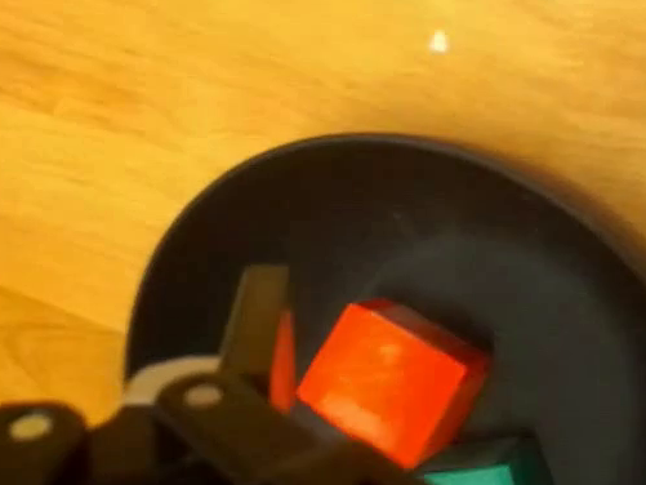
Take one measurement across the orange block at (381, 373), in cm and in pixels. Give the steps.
Physical size ≈ 4.7 cm
Opposite edges: (326, 340), (463, 422)
Size in the image = √((463 - 326)² + (422 - 340)²) = 160 px
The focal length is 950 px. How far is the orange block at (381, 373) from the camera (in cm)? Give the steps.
Distance = focal length × physical size / size in the image = 950 × 4.7 / 160 = 27.9 cm
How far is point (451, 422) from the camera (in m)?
0.277
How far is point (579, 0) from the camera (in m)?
0.252
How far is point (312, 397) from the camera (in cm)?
28.5
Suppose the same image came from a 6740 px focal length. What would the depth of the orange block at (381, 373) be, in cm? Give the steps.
Distance = focal length × physical size / size in the image = 6740 × 4.7 / 160 = 198.0 cm
